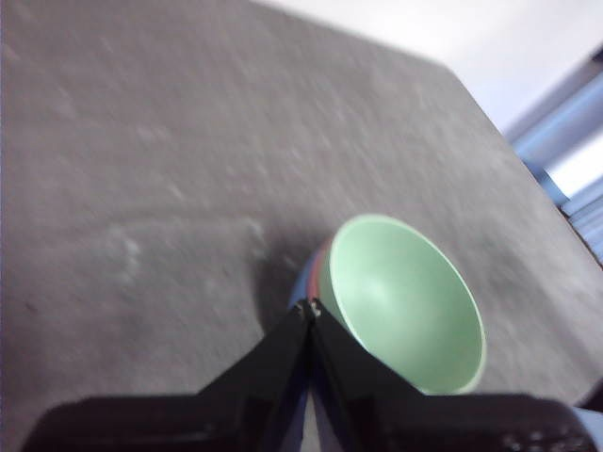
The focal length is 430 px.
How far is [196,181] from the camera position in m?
0.431

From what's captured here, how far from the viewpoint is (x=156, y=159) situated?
420mm

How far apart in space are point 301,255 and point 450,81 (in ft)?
2.725

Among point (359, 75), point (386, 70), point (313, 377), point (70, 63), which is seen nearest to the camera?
point (313, 377)

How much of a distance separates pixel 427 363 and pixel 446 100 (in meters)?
0.761

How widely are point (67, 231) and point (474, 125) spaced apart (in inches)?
34.91

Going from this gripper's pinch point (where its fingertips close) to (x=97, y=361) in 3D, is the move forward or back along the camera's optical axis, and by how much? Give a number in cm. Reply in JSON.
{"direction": "forward", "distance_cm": 15.4}

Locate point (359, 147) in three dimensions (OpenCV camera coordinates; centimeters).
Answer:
(7.6, -12.0, 64.6)

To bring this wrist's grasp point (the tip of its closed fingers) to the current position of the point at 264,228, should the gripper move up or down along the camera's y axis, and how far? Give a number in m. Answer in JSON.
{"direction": "up", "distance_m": 0.025}

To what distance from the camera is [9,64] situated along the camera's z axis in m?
0.395

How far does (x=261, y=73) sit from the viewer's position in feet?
2.027

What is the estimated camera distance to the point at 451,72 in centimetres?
113.0

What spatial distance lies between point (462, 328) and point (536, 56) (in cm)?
115.9

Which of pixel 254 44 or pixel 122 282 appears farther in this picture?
pixel 254 44

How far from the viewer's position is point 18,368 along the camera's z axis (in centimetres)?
26.2

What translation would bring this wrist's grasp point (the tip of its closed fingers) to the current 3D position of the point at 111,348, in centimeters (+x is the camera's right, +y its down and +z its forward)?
(-13.5, 5.7, 16.3)

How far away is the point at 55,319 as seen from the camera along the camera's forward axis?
289 mm

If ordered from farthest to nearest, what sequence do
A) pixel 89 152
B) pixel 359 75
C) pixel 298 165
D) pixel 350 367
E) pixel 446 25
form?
pixel 446 25
pixel 359 75
pixel 298 165
pixel 89 152
pixel 350 367

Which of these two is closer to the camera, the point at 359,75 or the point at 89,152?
the point at 89,152

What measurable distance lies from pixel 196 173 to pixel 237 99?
0.528 ft

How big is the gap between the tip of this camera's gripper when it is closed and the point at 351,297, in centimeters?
28.0

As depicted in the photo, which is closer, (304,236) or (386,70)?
(304,236)

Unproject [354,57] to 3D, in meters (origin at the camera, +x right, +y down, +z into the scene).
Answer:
(0.089, -0.330, 0.837)

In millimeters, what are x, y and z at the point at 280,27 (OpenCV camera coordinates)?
(-49, -343, 739)

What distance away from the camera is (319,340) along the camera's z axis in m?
0.103

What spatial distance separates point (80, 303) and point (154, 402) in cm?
28.5

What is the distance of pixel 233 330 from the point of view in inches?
13.86
